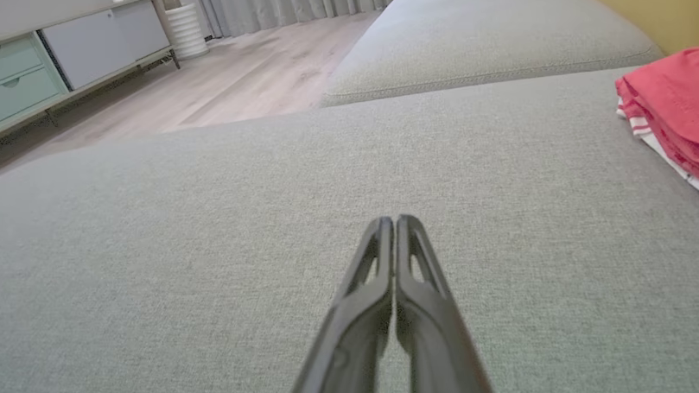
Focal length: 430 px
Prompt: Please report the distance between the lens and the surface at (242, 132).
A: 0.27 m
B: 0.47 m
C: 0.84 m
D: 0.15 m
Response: B

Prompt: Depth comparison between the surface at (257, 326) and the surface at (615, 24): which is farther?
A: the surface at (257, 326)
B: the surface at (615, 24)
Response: B

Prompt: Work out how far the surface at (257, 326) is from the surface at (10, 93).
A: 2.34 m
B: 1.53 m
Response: A

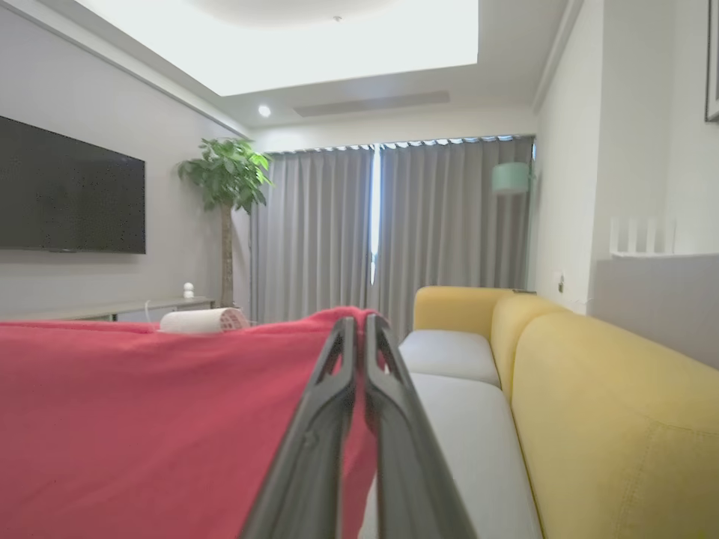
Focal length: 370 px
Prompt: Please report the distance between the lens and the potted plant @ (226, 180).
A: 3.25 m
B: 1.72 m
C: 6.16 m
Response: A

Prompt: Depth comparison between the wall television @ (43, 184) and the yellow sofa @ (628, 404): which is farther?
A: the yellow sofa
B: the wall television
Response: B

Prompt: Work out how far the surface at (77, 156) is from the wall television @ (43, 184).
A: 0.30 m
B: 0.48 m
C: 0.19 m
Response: A

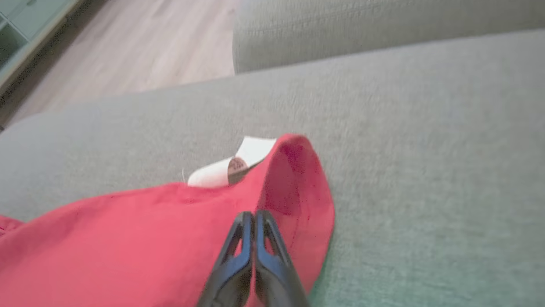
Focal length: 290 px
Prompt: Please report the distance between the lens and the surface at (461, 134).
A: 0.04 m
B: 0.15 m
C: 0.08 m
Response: B

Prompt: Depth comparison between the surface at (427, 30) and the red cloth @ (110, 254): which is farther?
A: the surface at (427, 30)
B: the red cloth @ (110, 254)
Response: A

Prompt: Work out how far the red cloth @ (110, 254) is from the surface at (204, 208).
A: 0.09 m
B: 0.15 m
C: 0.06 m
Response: C

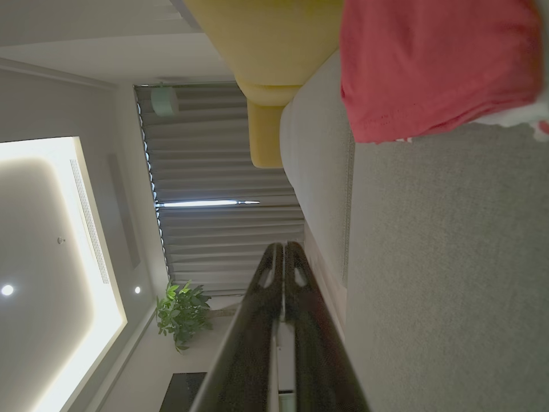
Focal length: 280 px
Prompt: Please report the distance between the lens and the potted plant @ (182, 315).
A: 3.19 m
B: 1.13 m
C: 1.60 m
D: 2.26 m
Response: A

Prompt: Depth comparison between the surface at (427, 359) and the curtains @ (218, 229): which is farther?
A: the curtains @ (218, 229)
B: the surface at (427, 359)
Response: A

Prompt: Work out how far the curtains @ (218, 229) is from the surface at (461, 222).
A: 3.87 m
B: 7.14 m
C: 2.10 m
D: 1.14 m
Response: A

